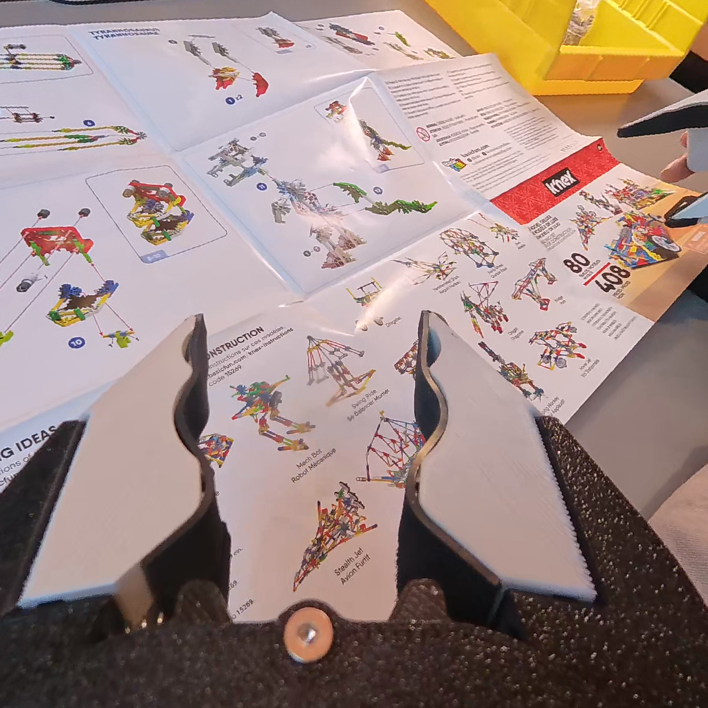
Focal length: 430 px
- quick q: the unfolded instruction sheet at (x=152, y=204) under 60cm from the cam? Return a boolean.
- true
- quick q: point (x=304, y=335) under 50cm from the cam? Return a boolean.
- true
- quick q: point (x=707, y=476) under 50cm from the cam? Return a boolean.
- true
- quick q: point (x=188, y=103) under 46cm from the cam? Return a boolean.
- true
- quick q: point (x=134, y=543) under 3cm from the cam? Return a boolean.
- false
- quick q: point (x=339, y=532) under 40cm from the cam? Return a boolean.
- true
